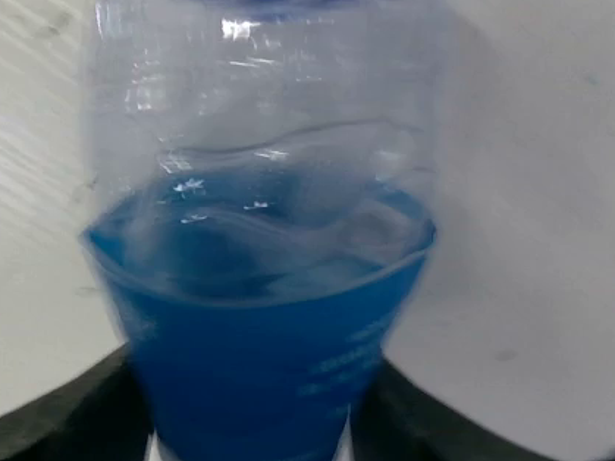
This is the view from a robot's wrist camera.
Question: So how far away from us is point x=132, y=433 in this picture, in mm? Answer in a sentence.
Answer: In camera coordinates, point x=132, y=433 has a depth of 114 mm.

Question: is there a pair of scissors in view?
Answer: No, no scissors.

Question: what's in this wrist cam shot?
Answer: A blurry close-up of a clear plastic object with a blue lower part, with dark gripper parts at the bottom edge and a pale surface behind.

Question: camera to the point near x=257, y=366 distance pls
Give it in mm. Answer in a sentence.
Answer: The point near x=257, y=366 lies at roughly 98 mm from the camera.

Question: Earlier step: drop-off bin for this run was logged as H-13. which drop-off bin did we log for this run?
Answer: Bin H-13

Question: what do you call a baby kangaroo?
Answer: A joey

